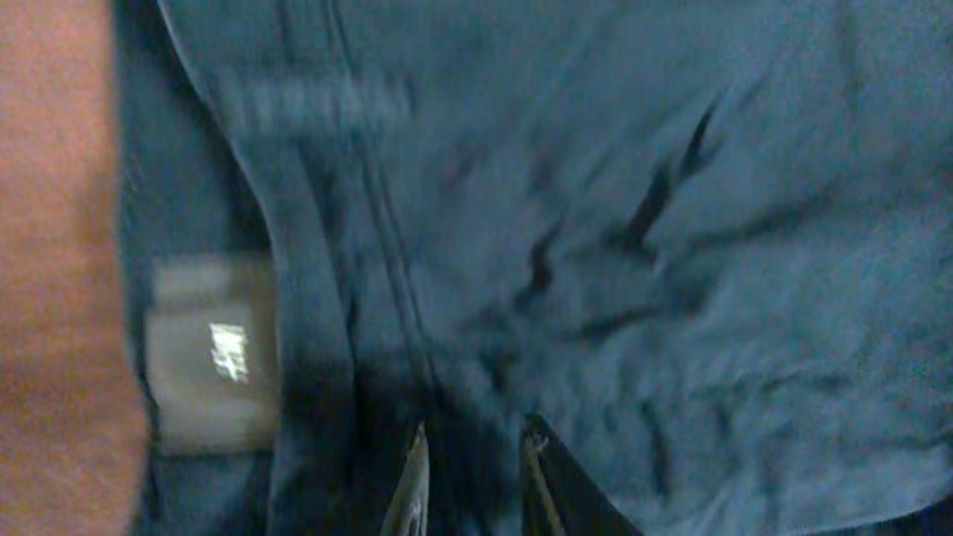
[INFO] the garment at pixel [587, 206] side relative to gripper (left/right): Right
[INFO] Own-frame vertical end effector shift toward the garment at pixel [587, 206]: Up
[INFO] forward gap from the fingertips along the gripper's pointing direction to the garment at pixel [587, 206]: 6.2 cm
